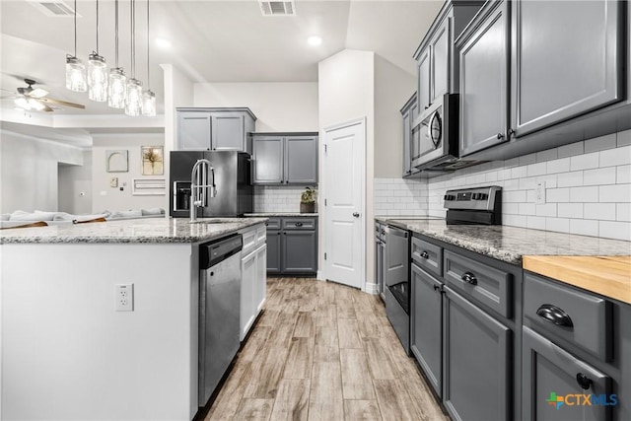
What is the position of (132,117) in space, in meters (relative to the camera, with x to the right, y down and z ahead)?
(-4.30, -2.18, 7.68)

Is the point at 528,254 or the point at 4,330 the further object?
the point at 4,330

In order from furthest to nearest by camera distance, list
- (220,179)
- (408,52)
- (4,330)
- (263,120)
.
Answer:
(263,120)
(220,179)
(408,52)
(4,330)

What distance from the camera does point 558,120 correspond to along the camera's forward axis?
124 centimetres

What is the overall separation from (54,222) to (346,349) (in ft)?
11.1

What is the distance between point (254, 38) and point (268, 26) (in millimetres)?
357

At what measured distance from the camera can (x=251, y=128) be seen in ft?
17.4

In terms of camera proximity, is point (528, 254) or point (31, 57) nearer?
point (528, 254)

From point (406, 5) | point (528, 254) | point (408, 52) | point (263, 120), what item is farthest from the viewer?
point (263, 120)

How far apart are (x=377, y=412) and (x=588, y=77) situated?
169 centimetres

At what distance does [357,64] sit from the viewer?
4.20 m

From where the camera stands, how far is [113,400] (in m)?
1.48

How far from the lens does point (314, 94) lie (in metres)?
5.55

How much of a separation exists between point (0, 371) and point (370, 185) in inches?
138

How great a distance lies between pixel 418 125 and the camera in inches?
116

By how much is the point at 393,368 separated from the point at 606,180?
5.06 ft

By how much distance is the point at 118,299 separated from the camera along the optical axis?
1.48 metres

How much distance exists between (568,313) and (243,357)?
204 cm

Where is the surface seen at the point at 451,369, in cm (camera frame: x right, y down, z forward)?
(61, 71, 147)

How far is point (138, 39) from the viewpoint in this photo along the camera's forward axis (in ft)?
13.4

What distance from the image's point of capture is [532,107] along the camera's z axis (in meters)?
1.40

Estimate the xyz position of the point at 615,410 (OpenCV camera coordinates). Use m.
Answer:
(0.58, 0.39, 0.64)

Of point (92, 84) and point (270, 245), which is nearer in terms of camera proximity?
point (92, 84)
